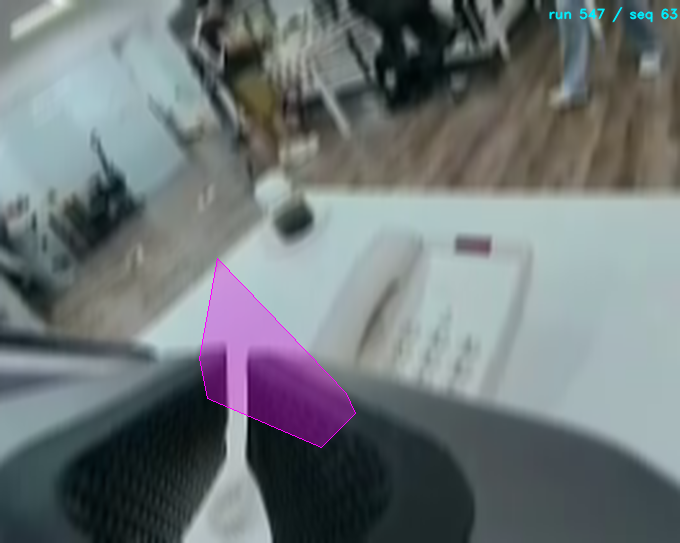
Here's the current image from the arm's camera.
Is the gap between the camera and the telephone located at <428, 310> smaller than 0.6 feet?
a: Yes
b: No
b
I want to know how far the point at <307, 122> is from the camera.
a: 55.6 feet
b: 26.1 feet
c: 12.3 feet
c
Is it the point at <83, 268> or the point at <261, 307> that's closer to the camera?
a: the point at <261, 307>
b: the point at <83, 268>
a
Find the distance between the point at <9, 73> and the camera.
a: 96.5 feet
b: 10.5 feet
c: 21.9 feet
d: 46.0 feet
b
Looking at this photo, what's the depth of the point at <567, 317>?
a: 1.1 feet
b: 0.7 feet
a
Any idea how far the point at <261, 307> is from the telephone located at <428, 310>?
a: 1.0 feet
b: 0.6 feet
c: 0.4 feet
a
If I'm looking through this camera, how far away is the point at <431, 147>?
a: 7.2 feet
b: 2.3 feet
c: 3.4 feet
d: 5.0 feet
a
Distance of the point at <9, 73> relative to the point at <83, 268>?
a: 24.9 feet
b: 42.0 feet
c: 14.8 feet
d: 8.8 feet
d
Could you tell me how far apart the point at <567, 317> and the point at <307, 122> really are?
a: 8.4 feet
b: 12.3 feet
b
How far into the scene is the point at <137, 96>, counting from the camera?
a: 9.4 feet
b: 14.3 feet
b
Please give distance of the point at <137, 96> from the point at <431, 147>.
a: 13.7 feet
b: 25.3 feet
a
